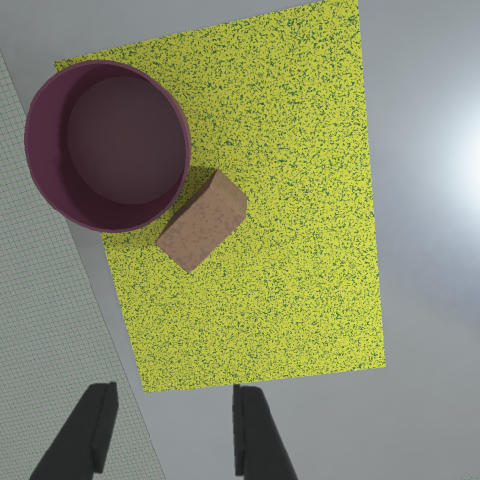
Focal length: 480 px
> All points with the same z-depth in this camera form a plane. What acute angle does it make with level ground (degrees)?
~17 degrees
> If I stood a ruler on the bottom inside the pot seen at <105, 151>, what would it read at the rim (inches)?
~3 in
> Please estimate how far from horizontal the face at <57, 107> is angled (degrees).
~84 degrees
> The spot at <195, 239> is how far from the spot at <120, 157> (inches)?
~6 in
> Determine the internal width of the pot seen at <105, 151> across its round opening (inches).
~6 in
